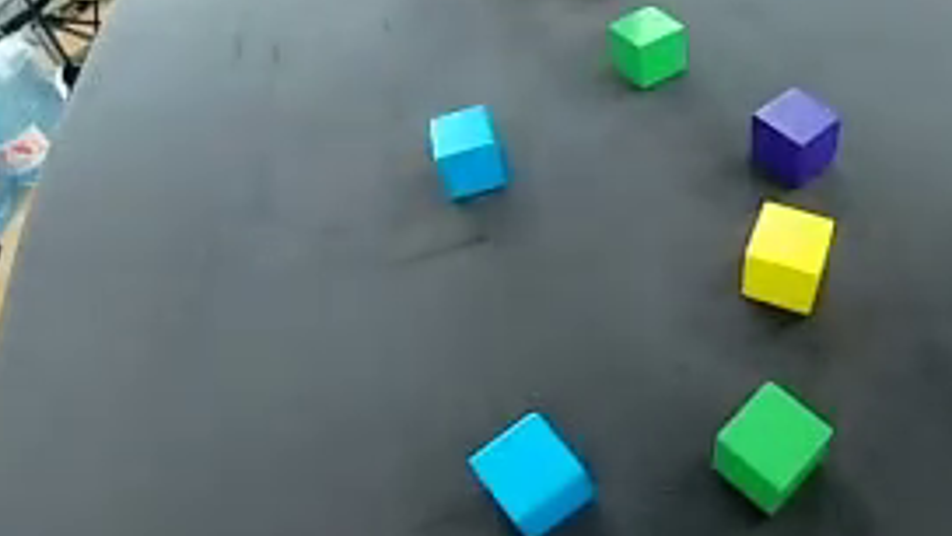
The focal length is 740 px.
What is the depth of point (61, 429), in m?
0.348
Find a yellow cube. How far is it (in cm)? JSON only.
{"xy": [785, 260], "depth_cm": 27.7}
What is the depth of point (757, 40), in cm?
39.0
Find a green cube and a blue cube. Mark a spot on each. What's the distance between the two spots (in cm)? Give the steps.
Green cube: at (768, 443), depth ≈ 24.3 cm
Blue cube: at (537, 478), depth ≈ 25.4 cm
Offset across the image ≈ 8.0 cm
Depth offset = 25.4 - 24.3 = 1.1 cm
Total distance = √(offset across the image² + depth offset²) = √(8.0² + 1.1²) = 8.1 cm
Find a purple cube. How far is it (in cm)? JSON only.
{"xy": [792, 134], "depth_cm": 30.8}
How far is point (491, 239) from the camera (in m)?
0.349
